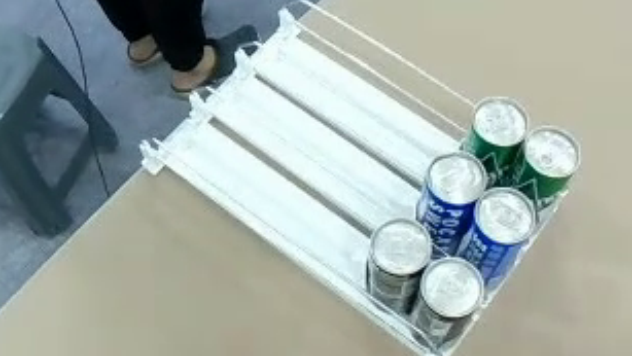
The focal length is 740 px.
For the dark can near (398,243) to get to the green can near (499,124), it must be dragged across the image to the right.
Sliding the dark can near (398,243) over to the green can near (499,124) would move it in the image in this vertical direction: up.
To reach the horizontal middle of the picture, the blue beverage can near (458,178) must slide left.
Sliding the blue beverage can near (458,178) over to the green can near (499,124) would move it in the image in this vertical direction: up.
